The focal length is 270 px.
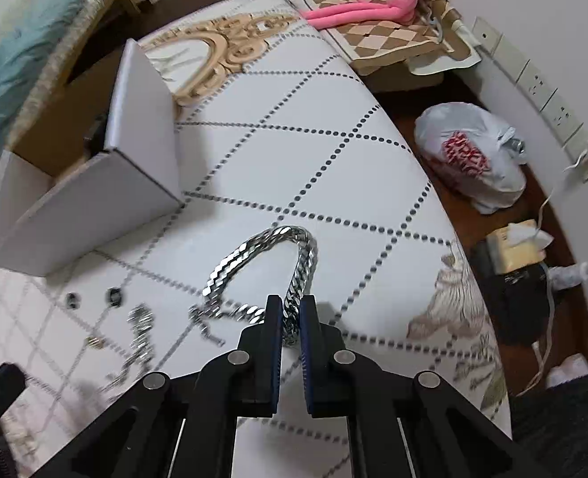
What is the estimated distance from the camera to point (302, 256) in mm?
142

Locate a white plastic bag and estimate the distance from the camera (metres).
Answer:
(469, 153), 0.411 metres

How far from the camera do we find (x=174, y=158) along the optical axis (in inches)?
6.61

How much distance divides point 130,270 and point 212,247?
6.3cm

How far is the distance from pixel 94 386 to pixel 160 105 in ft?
0.687

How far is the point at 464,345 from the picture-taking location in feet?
0.373

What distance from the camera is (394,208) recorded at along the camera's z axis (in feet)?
0.463

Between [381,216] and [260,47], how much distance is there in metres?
0.186

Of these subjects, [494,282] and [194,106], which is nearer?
[194,106]

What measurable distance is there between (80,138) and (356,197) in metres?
0.248

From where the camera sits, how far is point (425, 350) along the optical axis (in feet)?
0.388

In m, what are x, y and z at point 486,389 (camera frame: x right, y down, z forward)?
(0.104, 0.082, 0.104)

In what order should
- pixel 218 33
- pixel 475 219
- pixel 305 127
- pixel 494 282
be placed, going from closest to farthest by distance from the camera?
pixel 305 127 < pixel 218 33 < pixel 494 282 < pixel 475 219

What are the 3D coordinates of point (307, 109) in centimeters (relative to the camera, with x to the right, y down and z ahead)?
(0.9, -8.7, 17.0)

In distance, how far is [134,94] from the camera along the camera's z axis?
0.407 ft

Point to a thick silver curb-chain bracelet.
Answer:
[250,248]

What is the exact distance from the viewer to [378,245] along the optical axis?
0.138m

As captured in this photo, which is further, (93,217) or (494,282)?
(494,282)

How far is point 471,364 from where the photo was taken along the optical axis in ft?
0.361
